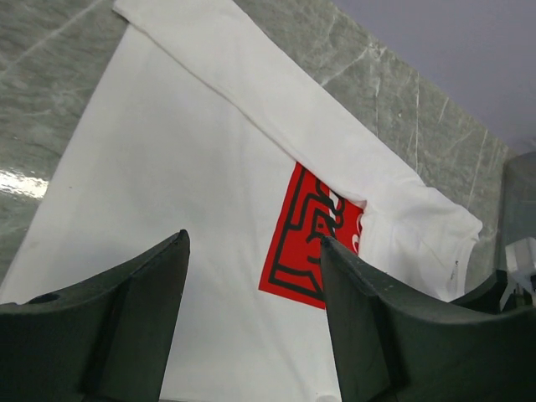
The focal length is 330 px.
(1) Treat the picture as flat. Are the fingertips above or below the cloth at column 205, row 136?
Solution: Below.
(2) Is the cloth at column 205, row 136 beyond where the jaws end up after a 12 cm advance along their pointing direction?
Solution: Yes
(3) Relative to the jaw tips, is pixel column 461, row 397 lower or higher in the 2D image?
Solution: Lower.
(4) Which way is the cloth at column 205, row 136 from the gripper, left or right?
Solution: Left.
